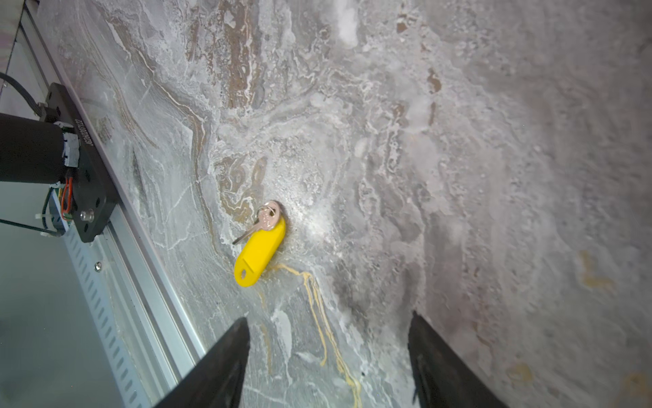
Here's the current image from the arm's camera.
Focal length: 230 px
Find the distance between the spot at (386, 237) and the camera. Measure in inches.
4.7
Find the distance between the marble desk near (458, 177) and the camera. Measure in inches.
4.2
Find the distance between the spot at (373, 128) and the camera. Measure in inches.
4.9
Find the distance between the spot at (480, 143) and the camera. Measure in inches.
4.1
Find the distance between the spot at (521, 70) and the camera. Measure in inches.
3.8
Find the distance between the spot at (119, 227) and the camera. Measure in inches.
9.2
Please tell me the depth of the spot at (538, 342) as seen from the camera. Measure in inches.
3.7
